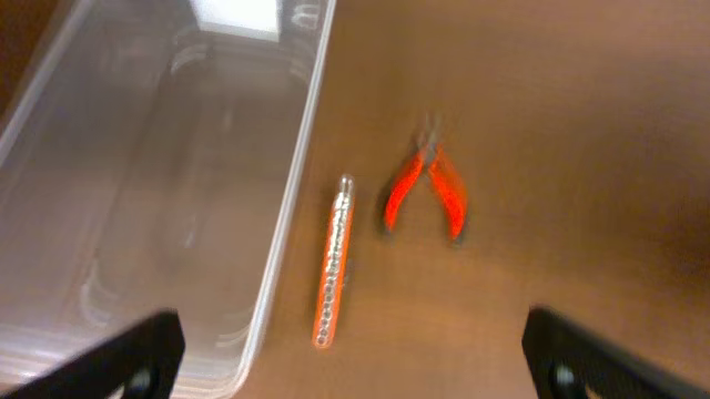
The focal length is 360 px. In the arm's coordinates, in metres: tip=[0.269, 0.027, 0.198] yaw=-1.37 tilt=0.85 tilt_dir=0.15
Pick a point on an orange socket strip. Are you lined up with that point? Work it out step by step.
Orange socket strip: pixel (341, 212)
Spot straight below the gripper: (339, 341)
Offset right in the picture ≈ -0.002 m
Offset up in the picture ≈ 0.102 m
Picture right, in the arm's axes = (cos(yaw), sin(yaw)) = (cos(-1.37), sin(-1.37)) = (0.199, -0.980)
Picture up, in the arm's axes = (-sin(yaw), cos(yaw)) = (0.980, 0.199)
Move = offset right * picture right + offset up * picture up = -0.002 * (0.199, -0.980) + 0.102 * (0.980, 0.199) = (0.100, 0.022) m
Target = tip + move = (0.269, 0.027) + (0.100, 0.022) = (0.369, 0.049) m
Length of the move = sqrt(0.100^2 + 0.022^2) = 0.102 m
Lined up (within 0.02 m)? 0.102 >= 0.02, so no
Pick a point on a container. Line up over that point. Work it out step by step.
Container: pixel (153, 139)
Spot straight below the gripper: (339, 341)
Offset right in the picture ≈ -0.181 m
Offset up in the picture ≈ 0.178 m
Picture right, in the arm's axes = (cos(yaw), sin(yaw)) = (cos(-1.37), sin(-1.37)) = (0.199, -0.980)
Picture up, in the arm's axes = (-sin(yaw), cos(yaw)) = (0.980, 0.199)
Move = offset right * picture right + offset up * picture up = -0.181 * (0.199, -0.980) + 0.178 * (0.980, 0.199) = (0.138, 0.213) m
Target = tip + move = (0.269, 0.027) + (0.138, 0.213) = (0.407, 0.240) m
Length of the move = sqrt(0.138^2 + 0.213^2) = 0.254 m
Lined up already (within 0.02 m)? 0.254 >= 0.02, so no
